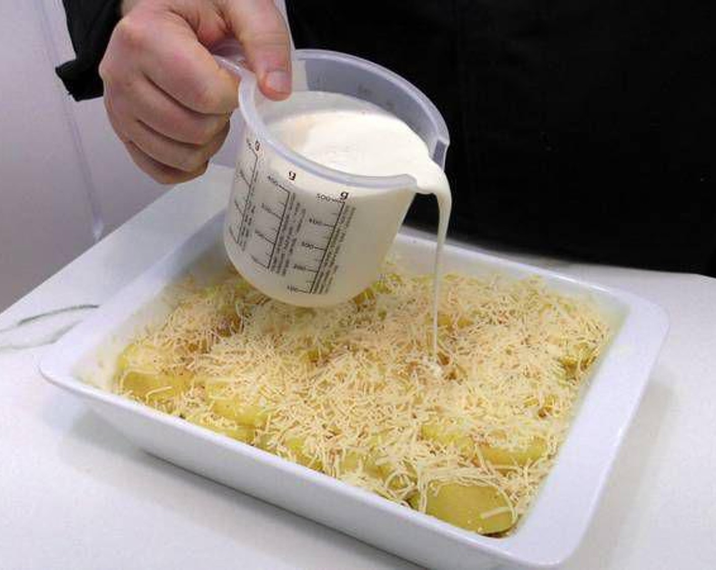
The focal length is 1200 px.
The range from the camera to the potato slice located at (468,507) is fifty-nine centimetres.
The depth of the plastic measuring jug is fifty-nine centimetres.
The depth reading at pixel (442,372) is sixty-eight centimetres.
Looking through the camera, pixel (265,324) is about seventy centimetres away.
